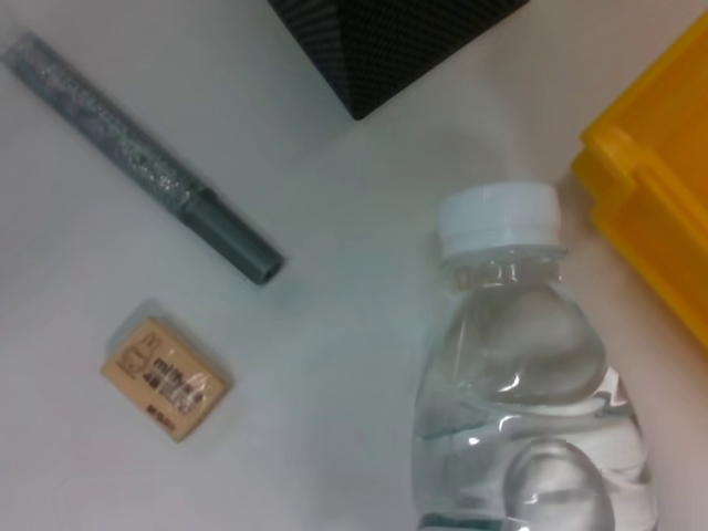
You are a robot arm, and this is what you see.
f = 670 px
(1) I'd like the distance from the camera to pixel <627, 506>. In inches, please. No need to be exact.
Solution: 6
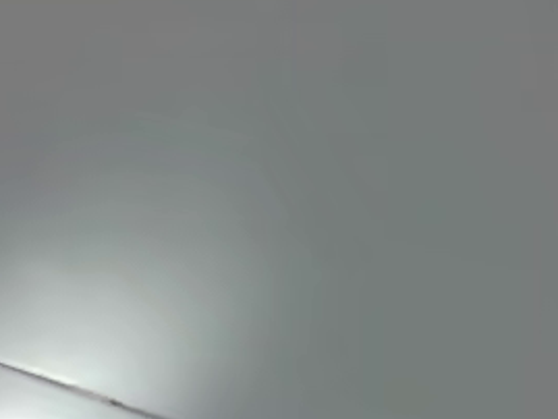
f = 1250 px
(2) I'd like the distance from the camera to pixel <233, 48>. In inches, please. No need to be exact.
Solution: 25
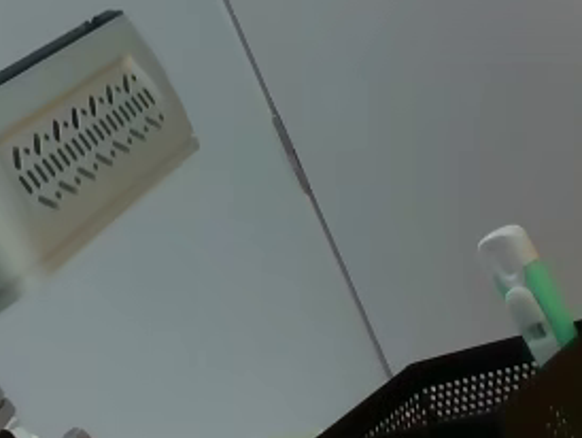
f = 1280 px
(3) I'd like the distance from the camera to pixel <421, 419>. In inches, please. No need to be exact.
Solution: 17
